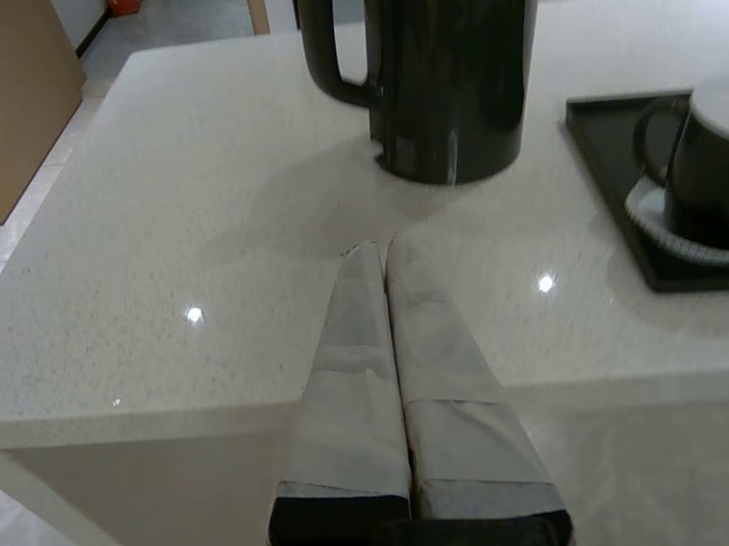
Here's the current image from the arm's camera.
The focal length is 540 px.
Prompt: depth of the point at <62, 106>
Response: 264.1 centimeters

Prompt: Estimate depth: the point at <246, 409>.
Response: 33.9 centimeters

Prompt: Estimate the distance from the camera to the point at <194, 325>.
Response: 38.9 centimeters

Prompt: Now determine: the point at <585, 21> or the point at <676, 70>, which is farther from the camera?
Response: The point at <585, 21>

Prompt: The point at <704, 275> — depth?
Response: 38.0 centimeters

